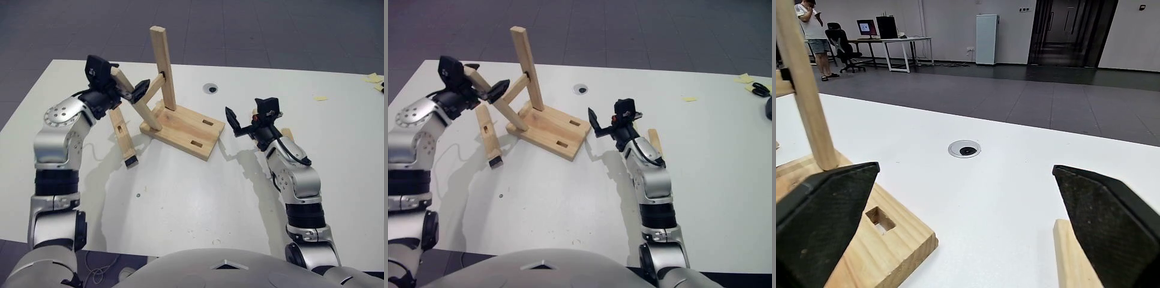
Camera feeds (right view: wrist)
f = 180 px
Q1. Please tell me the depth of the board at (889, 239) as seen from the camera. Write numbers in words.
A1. One hundred fifty-eight millimetres.

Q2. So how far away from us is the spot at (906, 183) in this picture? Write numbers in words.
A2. Two hundred fifty millimetres.

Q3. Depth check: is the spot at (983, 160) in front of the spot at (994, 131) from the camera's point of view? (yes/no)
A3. Yes.

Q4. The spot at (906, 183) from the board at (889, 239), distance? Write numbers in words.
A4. One hundred millimetres.

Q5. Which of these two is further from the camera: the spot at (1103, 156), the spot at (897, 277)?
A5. The spot at (1103, 156).

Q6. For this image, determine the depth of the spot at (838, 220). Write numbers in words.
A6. Sixty-six millimetres.

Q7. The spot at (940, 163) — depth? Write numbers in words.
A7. Two hundred eighty-nine millimetres.

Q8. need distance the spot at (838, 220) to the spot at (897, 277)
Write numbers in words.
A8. One hundred five millimetres.

